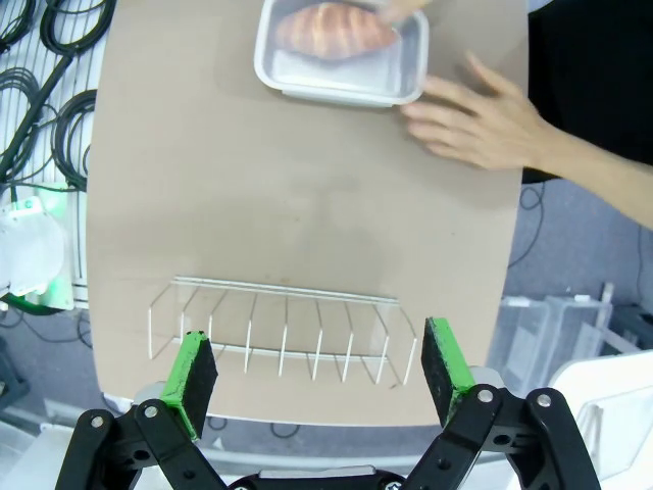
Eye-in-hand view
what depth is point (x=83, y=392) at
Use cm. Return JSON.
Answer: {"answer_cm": 141.6}
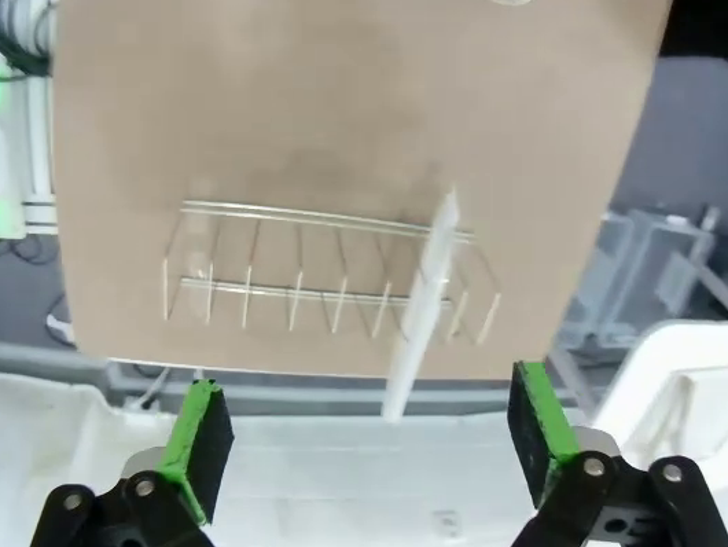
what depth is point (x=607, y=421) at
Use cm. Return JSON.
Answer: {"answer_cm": 75.1}
